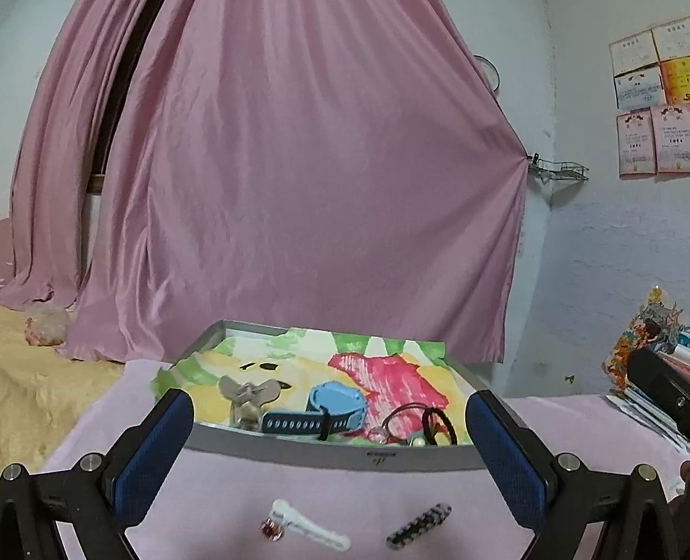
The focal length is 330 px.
[request] At what distance from the camera does pixel column 450, row 452 appear in centimeters? Round it.
[reply] 24
[request] From the camera, how far is the coloured drawing @ column 399, row 383 in centimeters? Round it.
[reply] 42
[request] Which is nearer to the camera, would you say: pixel column 398, row 348 or the white plastic hair clip @ column 311, row 524?
[reply] white plastic hair clip @ column 311, row 524
